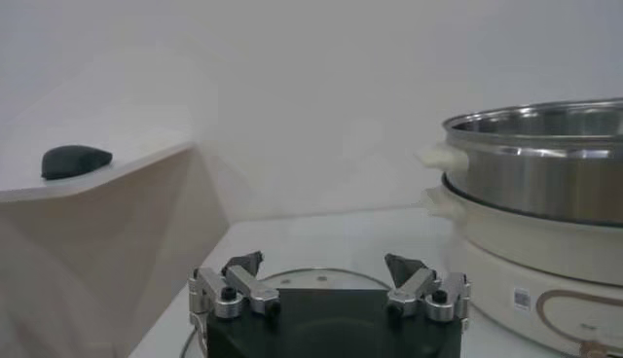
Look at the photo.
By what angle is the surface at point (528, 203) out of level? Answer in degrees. 89
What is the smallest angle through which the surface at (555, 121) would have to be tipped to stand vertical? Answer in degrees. 10
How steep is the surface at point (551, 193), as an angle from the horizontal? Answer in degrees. 86
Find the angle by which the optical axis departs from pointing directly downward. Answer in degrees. 73
